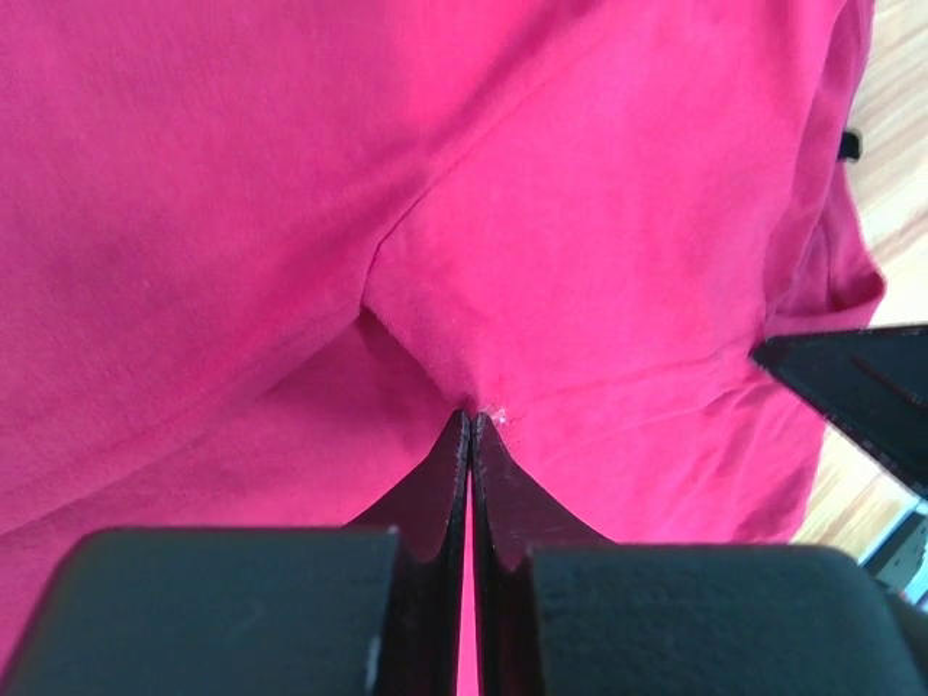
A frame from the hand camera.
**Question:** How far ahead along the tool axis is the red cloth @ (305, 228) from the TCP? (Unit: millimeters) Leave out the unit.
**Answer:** 23

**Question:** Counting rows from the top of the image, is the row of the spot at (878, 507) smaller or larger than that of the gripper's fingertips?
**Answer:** larger

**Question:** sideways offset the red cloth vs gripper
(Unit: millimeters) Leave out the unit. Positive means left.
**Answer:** 37

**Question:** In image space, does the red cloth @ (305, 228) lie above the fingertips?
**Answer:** yes

